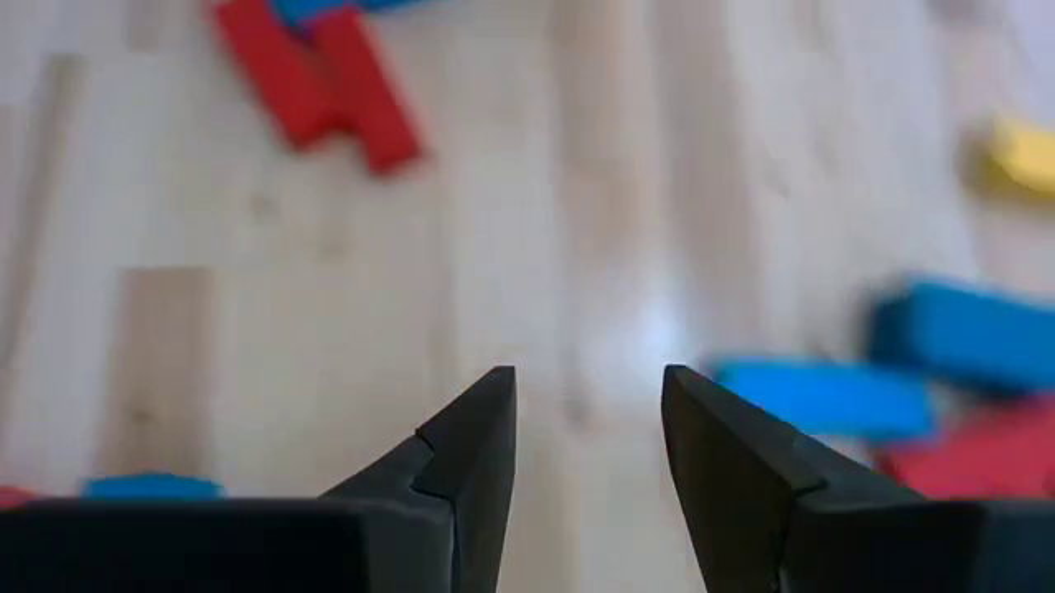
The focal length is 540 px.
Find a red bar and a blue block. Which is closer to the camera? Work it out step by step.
Red bar: pixel (290, 84), depth ≈ 21.6 cm
Blue block: pixel (836, 401), depth ≈ 19.0 cm
Compare the depths: 19.0 < 21.6
Closer to the camera: blue block
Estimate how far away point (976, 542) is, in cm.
3.7
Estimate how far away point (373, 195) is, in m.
0.222
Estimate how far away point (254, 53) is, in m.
0.219
